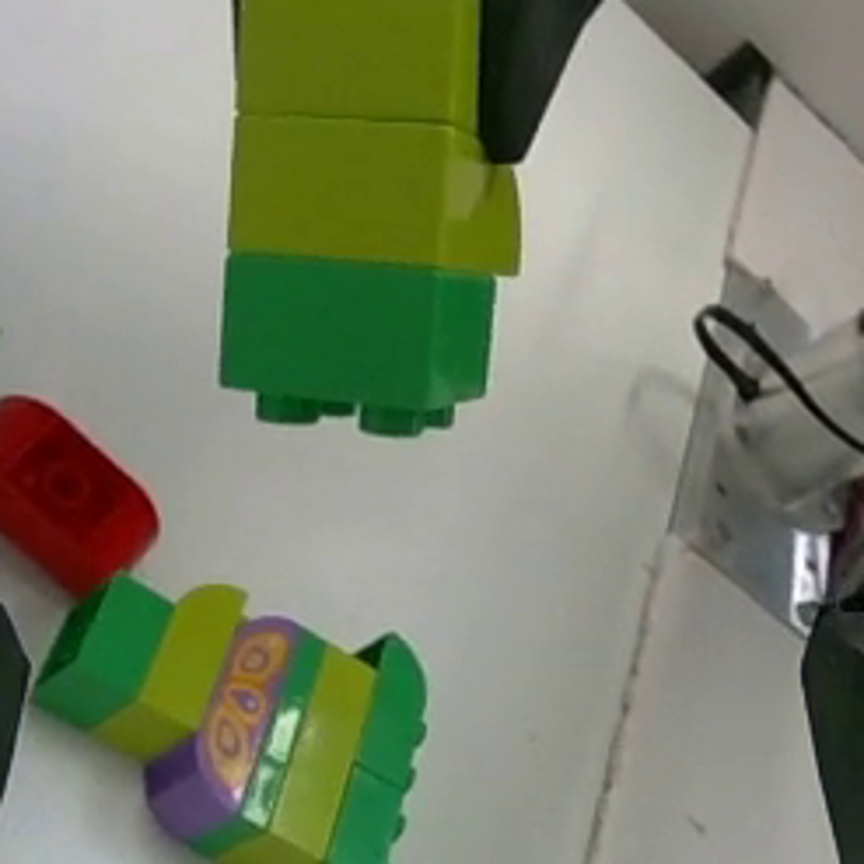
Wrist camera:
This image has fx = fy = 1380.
Input: Suppose a sound pulse were emitted from the camera. Which would it hit sooner, the green lego located at (334, 43) or the red lego located at (22, 470)?
Output: the green lego
Input: To slide the red lego located at (22, 470) away from the centre of the photo, which side of it should you push on, right or left?
Output: right
Input: For someone facing the camera, would it be right to tell them the red lego located at (22, 470) is on their left compared to the yellow-green lego located at (341, 190)?
Output: no
Input: Suppose the red lego located at (22, 470) and the green lego located at (334, 43) traded containers that were each made to measure. Which would end up not fitting, the red lego located at (22, 470) or the green lego located at (334, 43)?
Output: the red lego
Input: With y growing downward, would a filter keeping objects whose y is greater than the y of the yellow-green lego located at (341, 190) keep the green lego located at (334, 43)?
Output: no
